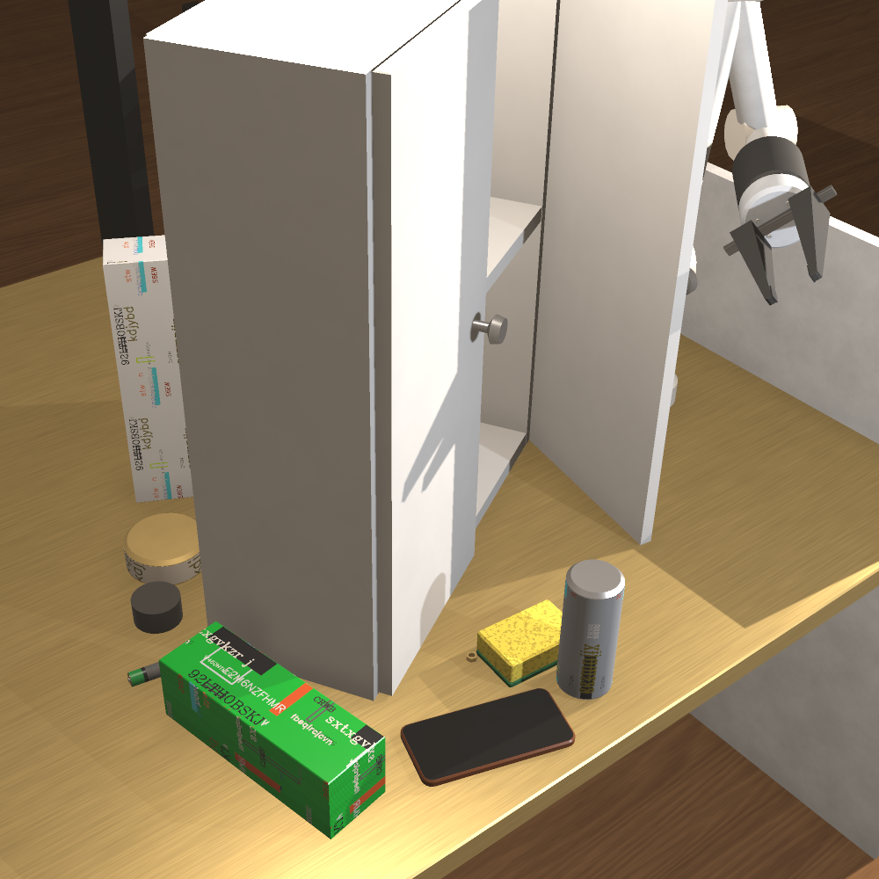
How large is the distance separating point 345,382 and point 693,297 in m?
0.830

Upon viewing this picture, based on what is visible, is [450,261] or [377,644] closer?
[450,261]

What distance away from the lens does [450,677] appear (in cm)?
128.5

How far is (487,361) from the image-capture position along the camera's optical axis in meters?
1.553

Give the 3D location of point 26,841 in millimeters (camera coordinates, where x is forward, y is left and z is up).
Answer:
(1121, 344, -335)

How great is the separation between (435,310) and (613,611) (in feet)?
1.038

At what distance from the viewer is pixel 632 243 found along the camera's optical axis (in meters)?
1.306

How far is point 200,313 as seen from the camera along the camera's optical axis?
107.9 centimetres

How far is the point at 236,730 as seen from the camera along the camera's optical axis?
1.156 meters

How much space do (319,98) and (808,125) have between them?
3.422 meters

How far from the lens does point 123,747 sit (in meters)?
1.206

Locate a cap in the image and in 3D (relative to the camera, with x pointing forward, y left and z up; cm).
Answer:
(156,607), at (131.8, 27.6, -16.5)

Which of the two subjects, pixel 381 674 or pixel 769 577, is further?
pixel 769 577

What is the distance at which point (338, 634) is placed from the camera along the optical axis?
4.021 ft

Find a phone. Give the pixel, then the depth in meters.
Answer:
(486, 737), 1.214 meters

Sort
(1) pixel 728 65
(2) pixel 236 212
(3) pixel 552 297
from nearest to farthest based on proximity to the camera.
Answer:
(2) pixel 236 212
(1) pixel 728 65
(3) pixel 552 297

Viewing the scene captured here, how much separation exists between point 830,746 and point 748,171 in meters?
0.890

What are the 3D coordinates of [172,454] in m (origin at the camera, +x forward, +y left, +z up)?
(1.466, 0.290, -0.017)

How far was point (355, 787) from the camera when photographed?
1.125m
